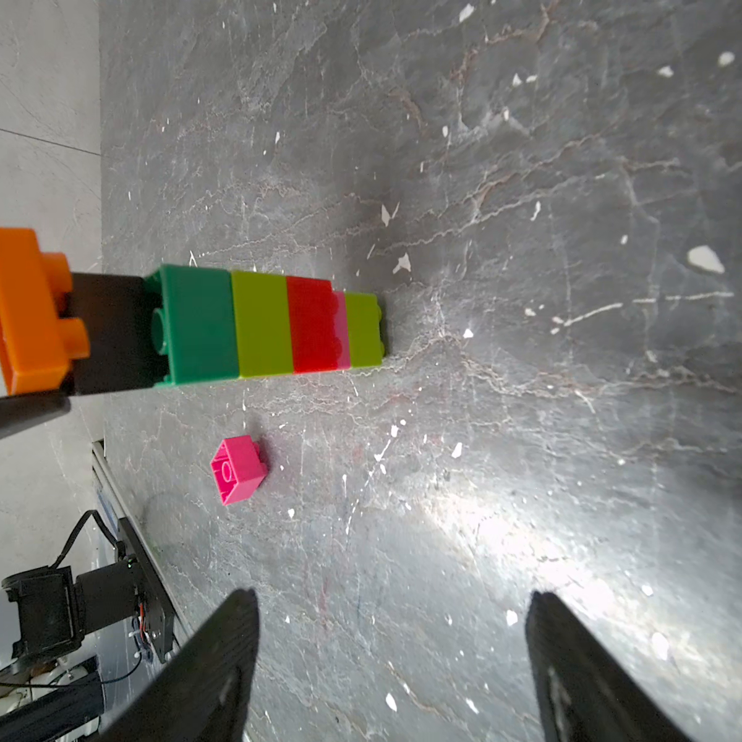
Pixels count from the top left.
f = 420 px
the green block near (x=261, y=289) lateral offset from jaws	left 0.048 metres
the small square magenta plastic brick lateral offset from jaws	left 0.109 metres
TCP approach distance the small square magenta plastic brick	0.156 metres
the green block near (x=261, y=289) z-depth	0.141 metres
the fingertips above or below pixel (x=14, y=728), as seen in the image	above
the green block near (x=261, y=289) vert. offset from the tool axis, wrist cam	up 0.048 metres
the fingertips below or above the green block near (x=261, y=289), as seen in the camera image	below
